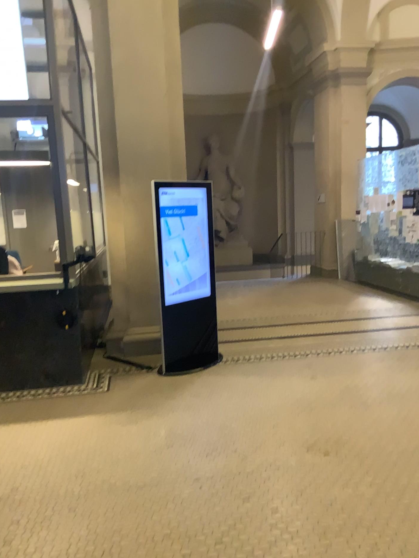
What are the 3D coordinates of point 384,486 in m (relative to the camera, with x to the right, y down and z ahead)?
(0.95, 1.12, 2.57)

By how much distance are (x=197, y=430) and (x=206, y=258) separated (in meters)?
2.03

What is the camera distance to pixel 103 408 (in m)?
3.77

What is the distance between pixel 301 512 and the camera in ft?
7.84

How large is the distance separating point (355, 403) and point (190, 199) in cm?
241

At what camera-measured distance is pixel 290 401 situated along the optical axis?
372 centimetres

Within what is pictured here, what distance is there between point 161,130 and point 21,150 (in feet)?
4.64

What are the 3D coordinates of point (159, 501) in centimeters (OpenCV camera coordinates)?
(-27, 118, 252)

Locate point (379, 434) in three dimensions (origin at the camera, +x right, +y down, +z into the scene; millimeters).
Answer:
(1129, 1035, 3142)

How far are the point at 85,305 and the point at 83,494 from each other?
2.03 m

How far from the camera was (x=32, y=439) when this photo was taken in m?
3.30

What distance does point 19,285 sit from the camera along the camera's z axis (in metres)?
4.14

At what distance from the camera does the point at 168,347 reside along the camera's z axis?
4443 mm

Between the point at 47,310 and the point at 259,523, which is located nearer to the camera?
the point at 259,523

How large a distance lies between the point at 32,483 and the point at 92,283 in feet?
6.40

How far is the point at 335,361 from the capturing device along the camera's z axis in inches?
182

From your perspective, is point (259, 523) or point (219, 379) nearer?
point (259, 523)

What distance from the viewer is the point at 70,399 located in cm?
397

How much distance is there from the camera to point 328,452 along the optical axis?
295 centimetres

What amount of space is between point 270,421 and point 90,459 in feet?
4.14
